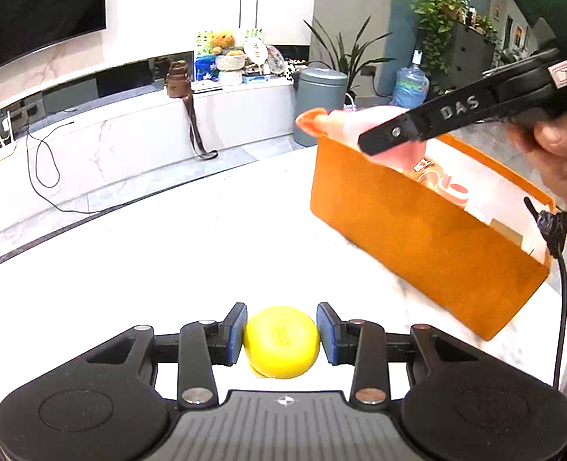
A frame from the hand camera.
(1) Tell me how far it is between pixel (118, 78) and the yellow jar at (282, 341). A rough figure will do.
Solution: 1522 mm.
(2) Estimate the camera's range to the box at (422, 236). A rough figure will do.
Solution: 279 mm.
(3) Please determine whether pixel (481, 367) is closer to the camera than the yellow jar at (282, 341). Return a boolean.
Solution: True
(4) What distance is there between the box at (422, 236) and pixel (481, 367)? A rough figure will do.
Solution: 238 mm.
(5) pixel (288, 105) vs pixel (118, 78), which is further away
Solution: Pixel (288, 105).
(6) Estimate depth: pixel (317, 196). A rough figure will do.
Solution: 380 mm.
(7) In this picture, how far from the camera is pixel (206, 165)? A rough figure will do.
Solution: 1291 mm.
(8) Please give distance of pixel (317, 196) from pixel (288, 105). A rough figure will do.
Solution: 1253 mm.
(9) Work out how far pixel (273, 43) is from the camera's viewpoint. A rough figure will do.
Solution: 1448 mm.
